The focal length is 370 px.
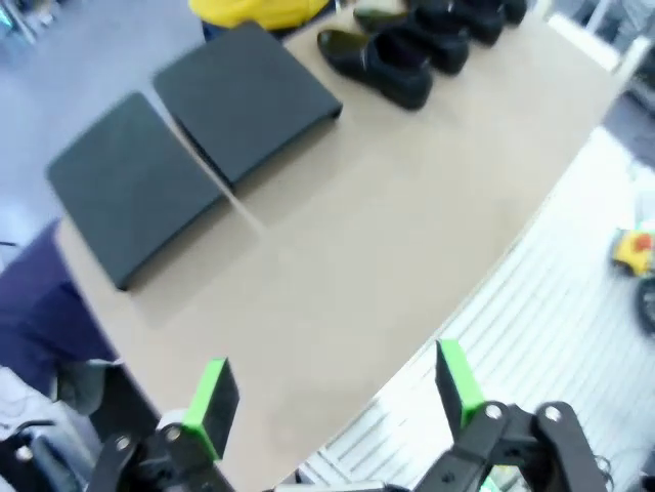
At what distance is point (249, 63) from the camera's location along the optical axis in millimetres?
546

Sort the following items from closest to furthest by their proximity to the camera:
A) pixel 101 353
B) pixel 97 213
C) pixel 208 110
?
pixel 97 213, pixel 208 110, pixel 101 353

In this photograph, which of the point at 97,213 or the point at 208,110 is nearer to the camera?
the point at 97,213

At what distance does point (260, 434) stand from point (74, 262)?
43.6 cm

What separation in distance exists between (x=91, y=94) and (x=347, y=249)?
244.8 cm

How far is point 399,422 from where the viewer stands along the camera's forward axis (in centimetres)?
59.2

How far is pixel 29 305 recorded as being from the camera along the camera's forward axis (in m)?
0.745

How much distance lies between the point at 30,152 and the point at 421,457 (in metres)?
2.806

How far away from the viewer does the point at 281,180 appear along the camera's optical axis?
0.584m

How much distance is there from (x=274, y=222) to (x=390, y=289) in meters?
0.200

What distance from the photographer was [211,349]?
50.4 centimetres

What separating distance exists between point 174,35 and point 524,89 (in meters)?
2.397

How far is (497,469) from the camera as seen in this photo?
1.760 ft

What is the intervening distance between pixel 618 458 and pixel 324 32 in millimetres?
1071

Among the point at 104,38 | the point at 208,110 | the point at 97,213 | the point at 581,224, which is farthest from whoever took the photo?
the point at 104,38

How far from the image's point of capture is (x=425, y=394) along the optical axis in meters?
0.606

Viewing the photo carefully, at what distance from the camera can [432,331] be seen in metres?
0.503

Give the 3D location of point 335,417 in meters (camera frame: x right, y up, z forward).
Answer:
(0.003, -0.223, 0.469)

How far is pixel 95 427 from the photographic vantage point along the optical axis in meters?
0.905

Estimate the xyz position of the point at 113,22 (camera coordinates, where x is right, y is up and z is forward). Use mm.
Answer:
(-1819, 1902, 2272)

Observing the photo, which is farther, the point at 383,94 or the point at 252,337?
the point at 383,94

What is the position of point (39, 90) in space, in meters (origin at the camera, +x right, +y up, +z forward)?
(-2.337, 1.284, 2.091)

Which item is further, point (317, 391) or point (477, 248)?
point (477, 248)
